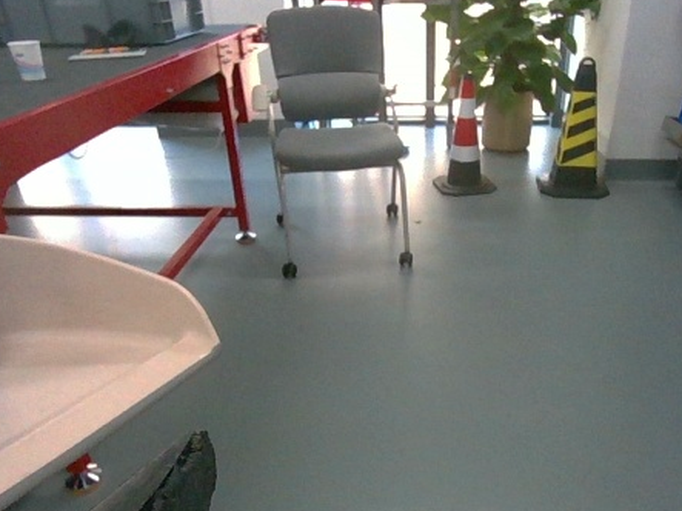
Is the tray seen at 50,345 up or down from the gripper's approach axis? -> Down
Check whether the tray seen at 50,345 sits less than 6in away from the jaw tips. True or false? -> False
